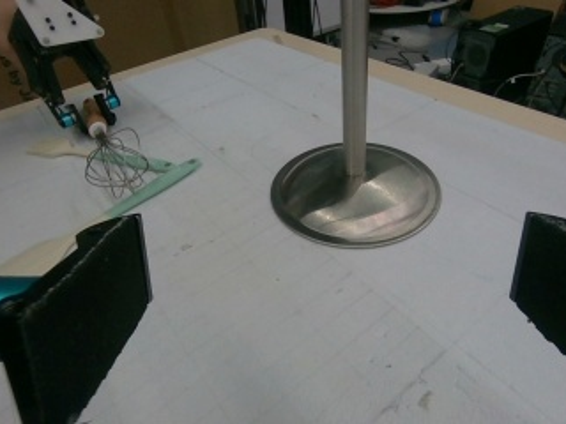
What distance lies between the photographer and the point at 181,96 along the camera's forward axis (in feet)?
1.748

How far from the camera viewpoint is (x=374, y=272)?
26.8cm

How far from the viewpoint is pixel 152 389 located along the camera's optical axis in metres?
0.221

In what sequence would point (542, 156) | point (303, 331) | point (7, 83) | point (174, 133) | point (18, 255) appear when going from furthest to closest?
point (7, 83) > point (174, 133) > point (542, 156) > point (18, 255) > point (303, 331)

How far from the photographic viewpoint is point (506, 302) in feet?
0.781

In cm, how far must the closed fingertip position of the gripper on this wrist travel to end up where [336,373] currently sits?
13.6

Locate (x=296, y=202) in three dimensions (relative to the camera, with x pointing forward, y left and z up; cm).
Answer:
(32.8, -1.1, 0.8)

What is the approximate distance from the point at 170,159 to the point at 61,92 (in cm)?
15.7

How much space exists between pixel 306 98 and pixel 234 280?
29.7 cm

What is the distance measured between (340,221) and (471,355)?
13.1 centimetres

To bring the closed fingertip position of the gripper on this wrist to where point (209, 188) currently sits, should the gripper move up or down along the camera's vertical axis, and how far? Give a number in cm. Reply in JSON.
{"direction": "up", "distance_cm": 2.9}

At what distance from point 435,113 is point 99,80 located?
1.284 ft

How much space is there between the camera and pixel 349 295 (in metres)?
0.255

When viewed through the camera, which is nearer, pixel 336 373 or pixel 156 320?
pixel 336 373

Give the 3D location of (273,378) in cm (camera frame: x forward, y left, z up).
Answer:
(21.8, 0.5, -9.5)

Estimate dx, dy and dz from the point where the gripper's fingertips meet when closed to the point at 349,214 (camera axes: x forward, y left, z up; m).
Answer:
(0.195, -0.043, 0.004)

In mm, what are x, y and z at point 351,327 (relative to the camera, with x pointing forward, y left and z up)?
(238, -42, -72)

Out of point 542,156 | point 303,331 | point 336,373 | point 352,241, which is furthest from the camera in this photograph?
point 542,156

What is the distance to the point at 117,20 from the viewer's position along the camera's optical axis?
1.666m

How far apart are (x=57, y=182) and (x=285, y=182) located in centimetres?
24.0

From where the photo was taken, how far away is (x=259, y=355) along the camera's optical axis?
230mm

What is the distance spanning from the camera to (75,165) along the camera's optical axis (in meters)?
0.422

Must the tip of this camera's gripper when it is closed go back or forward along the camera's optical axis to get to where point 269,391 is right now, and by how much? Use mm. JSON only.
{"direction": "forward", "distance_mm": 101}

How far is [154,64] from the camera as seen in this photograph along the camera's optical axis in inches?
27.05

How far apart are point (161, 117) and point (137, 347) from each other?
1.069 ft

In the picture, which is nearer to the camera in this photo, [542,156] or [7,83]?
[542,156]

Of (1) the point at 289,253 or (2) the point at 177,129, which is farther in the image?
(2) the point at 177,129
